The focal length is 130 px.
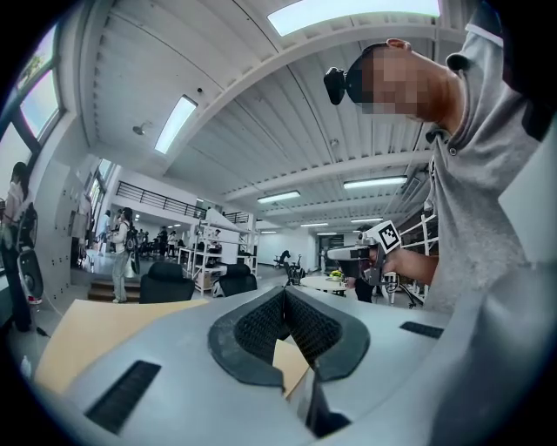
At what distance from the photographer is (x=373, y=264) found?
11.09 inches

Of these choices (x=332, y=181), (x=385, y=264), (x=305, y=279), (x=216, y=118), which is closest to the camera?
(x=385, y=264)

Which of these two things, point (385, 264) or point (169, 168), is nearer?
point (385, 264)

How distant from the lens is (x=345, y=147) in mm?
1904

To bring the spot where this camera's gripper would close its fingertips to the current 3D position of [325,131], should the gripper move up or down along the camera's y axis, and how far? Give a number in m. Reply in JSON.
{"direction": "up", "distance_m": 1.393}

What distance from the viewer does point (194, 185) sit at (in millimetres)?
3270

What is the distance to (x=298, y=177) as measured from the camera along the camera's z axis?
2.71 m

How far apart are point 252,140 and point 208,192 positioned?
251.6 cm

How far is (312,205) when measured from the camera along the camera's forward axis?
4412 mm

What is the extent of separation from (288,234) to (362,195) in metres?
3.05

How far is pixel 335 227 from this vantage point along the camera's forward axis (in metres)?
5.12

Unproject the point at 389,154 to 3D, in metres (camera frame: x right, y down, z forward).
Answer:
(1.910, -1.205, 1.785)

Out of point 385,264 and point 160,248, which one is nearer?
point 385,264

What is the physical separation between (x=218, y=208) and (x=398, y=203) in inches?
282.01

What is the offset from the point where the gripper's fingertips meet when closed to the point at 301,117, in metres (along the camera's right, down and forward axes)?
(0.261, -1.454, 1.353)

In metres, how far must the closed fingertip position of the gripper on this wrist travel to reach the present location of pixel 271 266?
5.81

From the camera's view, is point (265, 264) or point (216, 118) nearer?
point (216, 118)

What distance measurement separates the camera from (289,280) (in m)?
3.00

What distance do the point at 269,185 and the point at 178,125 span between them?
7.239ft

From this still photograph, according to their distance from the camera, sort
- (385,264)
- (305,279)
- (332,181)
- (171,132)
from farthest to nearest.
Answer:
(332,181), (305,279), (171,132), (385,264)

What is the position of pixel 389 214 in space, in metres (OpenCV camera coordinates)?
(4.292, -0.320, 4.370)

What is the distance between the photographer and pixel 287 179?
9.344 feet

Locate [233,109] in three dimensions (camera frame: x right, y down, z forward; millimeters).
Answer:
(-617, -1476, 1345)

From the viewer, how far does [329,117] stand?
141.4cm

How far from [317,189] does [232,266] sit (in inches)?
110.80

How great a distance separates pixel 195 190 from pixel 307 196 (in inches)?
128.63

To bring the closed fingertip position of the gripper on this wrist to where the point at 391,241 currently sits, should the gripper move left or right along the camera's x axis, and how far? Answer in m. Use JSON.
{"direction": "right", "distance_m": 0.266}
